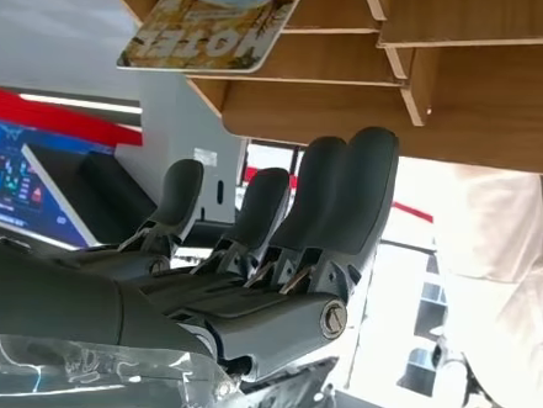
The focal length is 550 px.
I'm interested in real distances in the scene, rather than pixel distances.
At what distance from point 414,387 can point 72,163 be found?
3601mm

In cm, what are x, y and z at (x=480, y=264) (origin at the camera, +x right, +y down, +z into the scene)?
(19.3, 5.5, 50.6)

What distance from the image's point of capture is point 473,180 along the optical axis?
19.34 inches

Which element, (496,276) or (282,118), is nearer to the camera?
(282,118)

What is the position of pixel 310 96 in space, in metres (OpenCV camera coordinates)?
(0.018, -0.048, 0.246)

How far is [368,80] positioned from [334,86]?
4.3 cm

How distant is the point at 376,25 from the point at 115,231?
2.696 ft

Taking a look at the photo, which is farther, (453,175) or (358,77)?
(453,175)

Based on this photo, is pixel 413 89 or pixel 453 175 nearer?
pixel 413 89

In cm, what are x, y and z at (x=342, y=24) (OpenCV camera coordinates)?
(2.3, -5.9, 17.6)

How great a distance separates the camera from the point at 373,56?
0.198 m

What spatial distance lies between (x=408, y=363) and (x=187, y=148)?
343.1 centimetres

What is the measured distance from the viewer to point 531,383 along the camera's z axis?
537 millimetres

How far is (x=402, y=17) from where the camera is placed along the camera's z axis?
0.166m

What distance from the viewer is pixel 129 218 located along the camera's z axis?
97.7cm

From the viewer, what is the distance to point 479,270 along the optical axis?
0.508 metres

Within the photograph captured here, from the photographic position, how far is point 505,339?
525 millimetres

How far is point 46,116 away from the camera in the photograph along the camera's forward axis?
3.492 feet

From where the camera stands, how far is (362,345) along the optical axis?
414.2 cm

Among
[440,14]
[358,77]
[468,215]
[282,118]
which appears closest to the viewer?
[440,14]

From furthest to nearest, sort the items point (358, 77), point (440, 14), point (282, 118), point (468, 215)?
point (468, 215)
point (282, 118)
point (358, 77)
point (440, 14)

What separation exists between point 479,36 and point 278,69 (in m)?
0.086
